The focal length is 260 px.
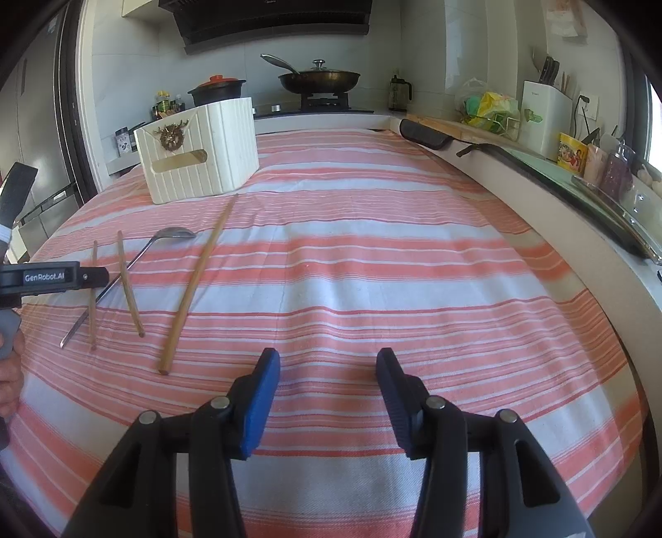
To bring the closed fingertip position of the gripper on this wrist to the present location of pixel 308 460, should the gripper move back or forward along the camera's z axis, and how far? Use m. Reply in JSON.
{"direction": "back", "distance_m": 0.043}

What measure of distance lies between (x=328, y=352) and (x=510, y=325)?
0.119m

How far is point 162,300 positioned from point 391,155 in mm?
437

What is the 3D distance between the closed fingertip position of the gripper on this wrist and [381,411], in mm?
40

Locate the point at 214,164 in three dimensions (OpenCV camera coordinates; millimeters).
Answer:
(-141, -154, 273)

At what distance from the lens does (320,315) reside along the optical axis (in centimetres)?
14.7

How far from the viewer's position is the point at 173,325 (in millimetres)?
141

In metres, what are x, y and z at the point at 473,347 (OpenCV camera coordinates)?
(0.084, 0.035, 0.125)

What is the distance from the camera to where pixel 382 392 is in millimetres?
100

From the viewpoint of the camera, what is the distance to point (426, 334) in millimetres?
135

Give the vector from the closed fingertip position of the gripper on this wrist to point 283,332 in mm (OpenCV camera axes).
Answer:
(-25, -10, 10)

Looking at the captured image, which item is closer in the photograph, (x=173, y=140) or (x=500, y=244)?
(x=500, y=244)

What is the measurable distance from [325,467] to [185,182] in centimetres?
35.1

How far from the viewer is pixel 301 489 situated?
0.249 feet

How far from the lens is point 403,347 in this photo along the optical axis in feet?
0.427

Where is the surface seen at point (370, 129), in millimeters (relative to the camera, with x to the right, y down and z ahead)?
(134, -476, 662)

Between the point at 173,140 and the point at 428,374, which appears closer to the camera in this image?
the point at 428,374

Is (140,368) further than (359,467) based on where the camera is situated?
Yes

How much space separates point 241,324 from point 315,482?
3.85 inches

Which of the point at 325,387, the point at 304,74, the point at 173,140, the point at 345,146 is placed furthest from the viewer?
the point at 304,74

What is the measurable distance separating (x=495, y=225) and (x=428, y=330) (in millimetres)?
181

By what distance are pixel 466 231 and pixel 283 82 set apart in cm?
94.8

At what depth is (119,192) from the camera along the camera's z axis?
398 mm

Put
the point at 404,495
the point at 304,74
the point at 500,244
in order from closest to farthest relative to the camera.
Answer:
the point at 404,495 → the point at 500,244 → the point at 304,74

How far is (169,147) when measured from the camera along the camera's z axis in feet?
0.813

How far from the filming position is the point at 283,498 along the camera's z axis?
7.3cm

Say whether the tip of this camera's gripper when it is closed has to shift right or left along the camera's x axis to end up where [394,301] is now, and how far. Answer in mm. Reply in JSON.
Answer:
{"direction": "right", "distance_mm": 41}
